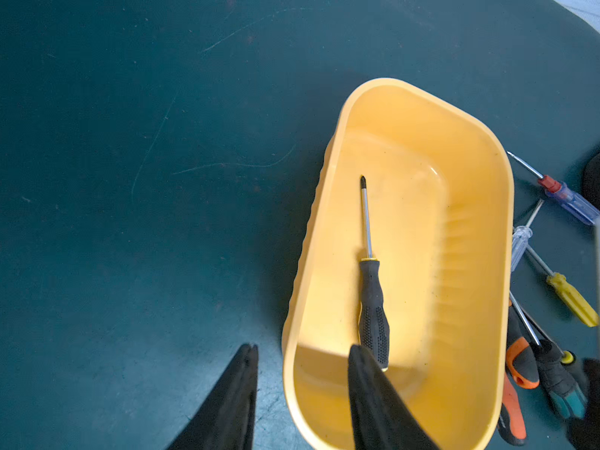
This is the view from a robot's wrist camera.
For the storage box seen at (455, 233) versus the spot at pixel (172, 216), the deeper object is the storage box seen at (455, 233).
Measured from the camera, the closer of the blue-and-red screwdriver seen at (571, 203) and the spot at pixel (81, 416) is the spot at pixel (81, 416).
Measured point to point, the storage box seen at (455, 233) and the blue-and-red screwdriver seen at (571, 203) are 7.7in apart.
In this image, the depth of the spot at pixel (107, 381) is roughly 6.9in.
The depth of the spot at pixel (413, 296) is 9.3in.
The spot at pixel (271, 240) sits 8.4in from the camera.
